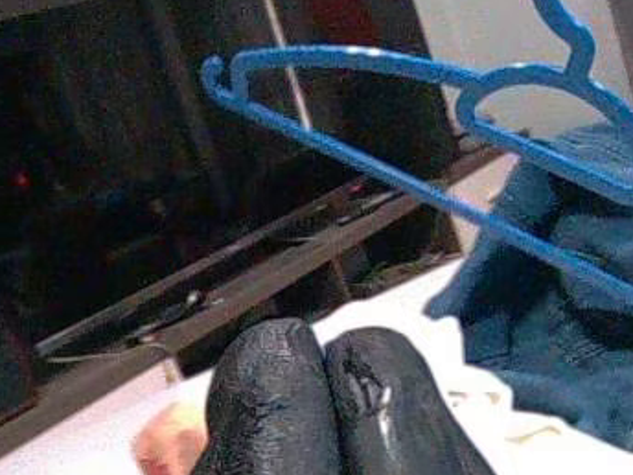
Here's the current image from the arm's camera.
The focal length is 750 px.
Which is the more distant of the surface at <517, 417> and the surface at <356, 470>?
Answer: The surface at <517, 417> lies farther out.
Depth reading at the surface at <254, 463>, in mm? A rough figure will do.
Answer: Depth: 65 millimeters.
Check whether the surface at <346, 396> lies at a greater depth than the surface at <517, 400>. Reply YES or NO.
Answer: NO
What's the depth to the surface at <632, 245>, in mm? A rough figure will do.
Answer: It's 430 millimeters away.
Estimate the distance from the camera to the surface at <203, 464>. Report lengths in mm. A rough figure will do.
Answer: Close to 69 millimeters.
